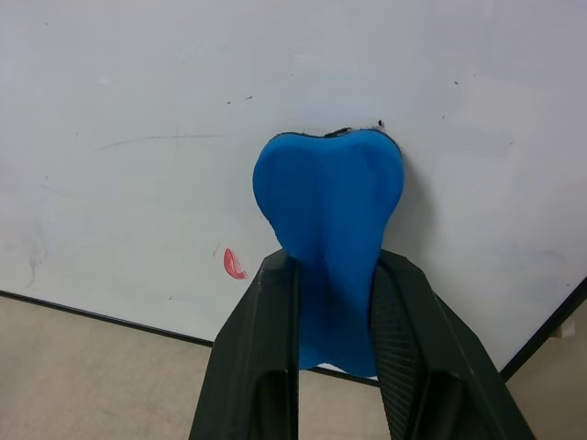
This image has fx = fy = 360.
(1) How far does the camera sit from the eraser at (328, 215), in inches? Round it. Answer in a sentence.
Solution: From the viewpoint of this photo, the eraser at (328, 215) is 3in away.
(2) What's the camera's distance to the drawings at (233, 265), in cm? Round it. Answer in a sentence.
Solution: The depth of the drawings at (233, 265) is 13cm.
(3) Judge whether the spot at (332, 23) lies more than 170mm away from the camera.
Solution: No
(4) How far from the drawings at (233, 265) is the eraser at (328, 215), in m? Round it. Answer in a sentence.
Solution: Going straight from the eraser at (328, 215) to the drawings at (233, 265) covers 0.06m.
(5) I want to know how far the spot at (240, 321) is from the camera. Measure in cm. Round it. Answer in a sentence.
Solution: Seen from the camera, the spot at (240, 321) lies at a depth of 7cm.
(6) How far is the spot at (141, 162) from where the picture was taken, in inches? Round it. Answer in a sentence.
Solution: The spot at (141, 162) sits 4in from the camera.
